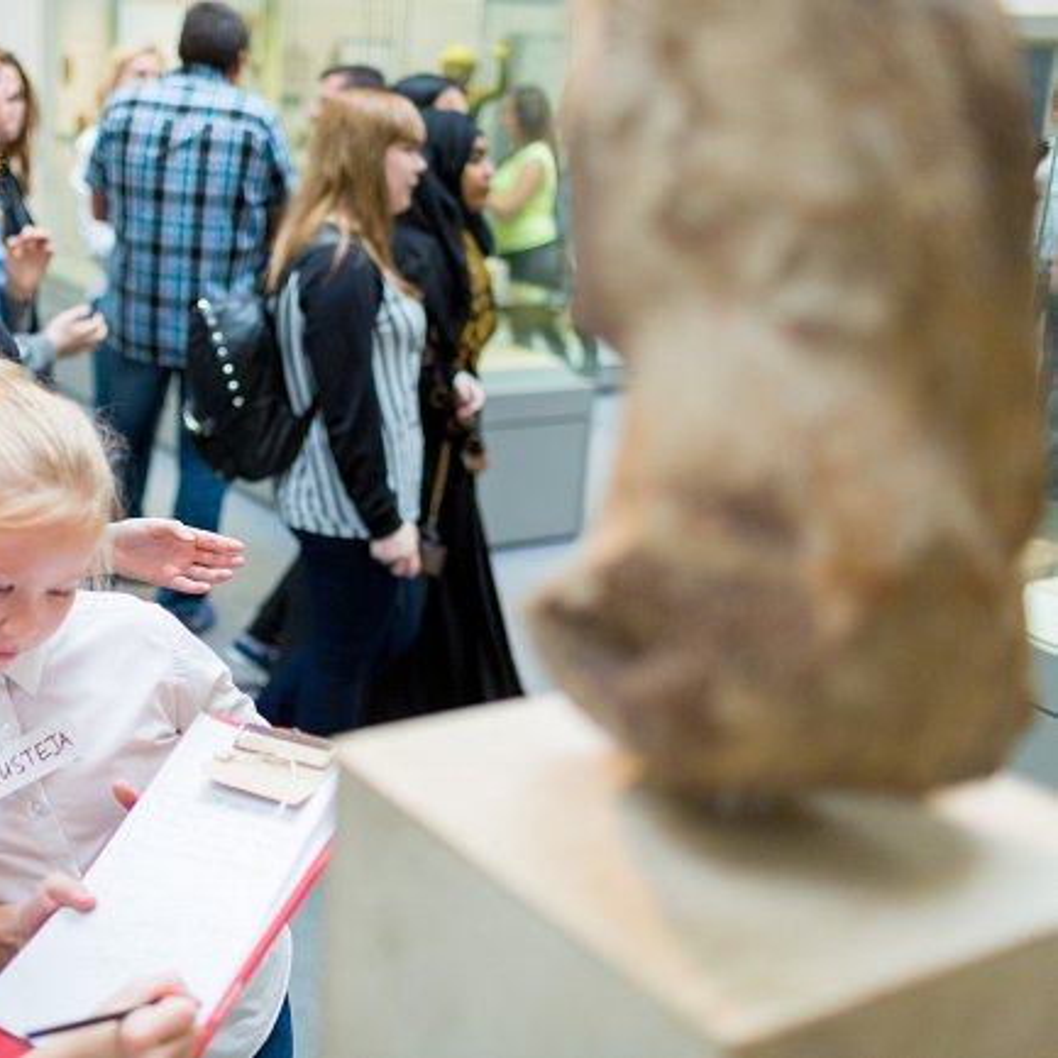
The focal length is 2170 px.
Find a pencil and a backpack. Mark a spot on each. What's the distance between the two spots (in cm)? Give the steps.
Pencil: at (84, 1022), depth ≈ 213.2 cm
Backpack: at (240, 387), depth ≈ 364.0 cm
Gap in the image plane ≈ 73.6 cm
Depth gap = 364.0 - 213.2 = 150.8 cm
Distance = √(gap in the image plane² + depth gap²) = √(73.6² + 150.8²) = 167.8 cm
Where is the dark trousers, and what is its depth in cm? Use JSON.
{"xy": [340, 636], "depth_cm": 378.1}
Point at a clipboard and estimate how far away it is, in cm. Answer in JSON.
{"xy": [274, 763], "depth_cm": 231.9}
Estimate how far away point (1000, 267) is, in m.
1.777
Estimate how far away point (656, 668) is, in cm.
174.3
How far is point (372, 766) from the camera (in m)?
1.890
